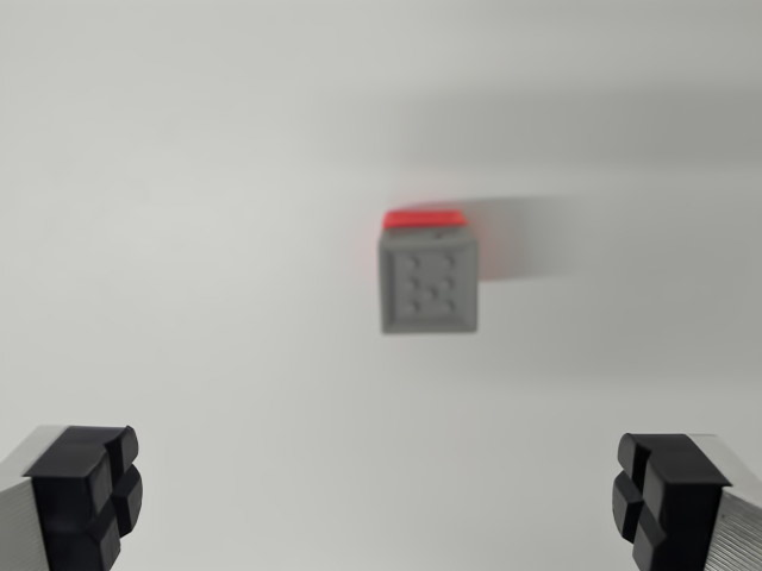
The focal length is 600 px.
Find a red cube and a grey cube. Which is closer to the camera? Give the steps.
Red cube: pixel (424, 219), depth ~ 39.4 cm
Grey cube: pixel (430, 286), depth ~ 33.6 cm
Depths: 33.6 < 39.4
Closer to the camera: grey cube
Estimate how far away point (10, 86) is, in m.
0.416
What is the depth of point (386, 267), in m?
0.330
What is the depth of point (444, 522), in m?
0.483
